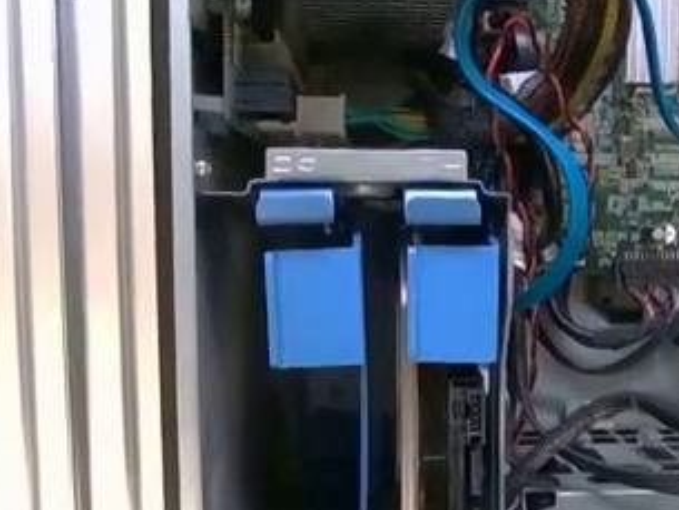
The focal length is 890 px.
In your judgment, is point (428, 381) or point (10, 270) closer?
point (428, 381)

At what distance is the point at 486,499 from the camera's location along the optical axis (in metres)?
0.201

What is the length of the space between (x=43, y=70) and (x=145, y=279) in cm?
8.7

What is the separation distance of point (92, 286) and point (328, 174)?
0.184 m

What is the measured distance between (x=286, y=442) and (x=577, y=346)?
119 millimetres

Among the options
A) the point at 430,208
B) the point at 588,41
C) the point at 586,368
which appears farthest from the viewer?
the point at 586,368

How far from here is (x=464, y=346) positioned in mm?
194

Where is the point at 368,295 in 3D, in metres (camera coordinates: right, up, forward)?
(0.007, -0.010, 0.208)

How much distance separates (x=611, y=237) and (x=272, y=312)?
0.177 m

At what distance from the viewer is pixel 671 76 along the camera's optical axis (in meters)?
0.319

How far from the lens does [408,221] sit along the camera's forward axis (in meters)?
0.194

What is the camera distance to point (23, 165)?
0.354 meters

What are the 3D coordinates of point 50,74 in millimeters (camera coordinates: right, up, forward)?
(-108, 68, 354)

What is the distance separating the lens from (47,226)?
35.4 centimetres

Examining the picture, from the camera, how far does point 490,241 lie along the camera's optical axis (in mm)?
197

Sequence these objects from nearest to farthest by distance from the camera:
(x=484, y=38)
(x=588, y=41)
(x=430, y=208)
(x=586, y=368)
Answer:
(x=430, y=208), (x=588, y=41), (x=484, y=38), (x=586, y=368)

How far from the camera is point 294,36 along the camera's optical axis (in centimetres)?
26.6

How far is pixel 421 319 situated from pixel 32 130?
0.217m

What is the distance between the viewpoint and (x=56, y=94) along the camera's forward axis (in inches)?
13.94

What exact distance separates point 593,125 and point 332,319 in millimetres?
174

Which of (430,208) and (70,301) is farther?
(70,301)

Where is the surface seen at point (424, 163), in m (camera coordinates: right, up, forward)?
(0.019, 0.020, 0.195)

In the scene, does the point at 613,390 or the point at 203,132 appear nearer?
the point at 203,132
